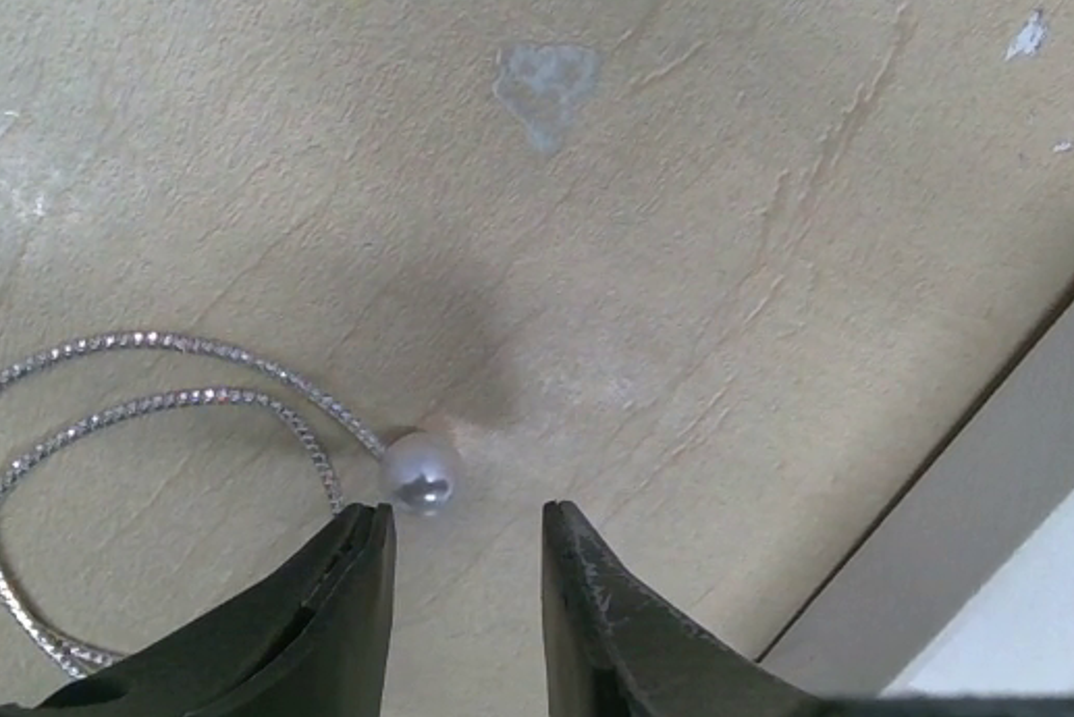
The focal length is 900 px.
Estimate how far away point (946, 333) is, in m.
0.175
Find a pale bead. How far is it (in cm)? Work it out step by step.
Position in the image: (422, 462)
Endpoints: (406, 510), (432, 433)
Span in pixels = sqrt((432 - 406)^2 + (510 - 433)^2) = 81 px
Real span: about 1.5 cm
Depth = focal length * real span / span in pixels = 900 * 1.5 / 81 = 16.7 cm
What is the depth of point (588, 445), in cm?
17.1
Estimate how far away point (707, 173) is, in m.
0.152
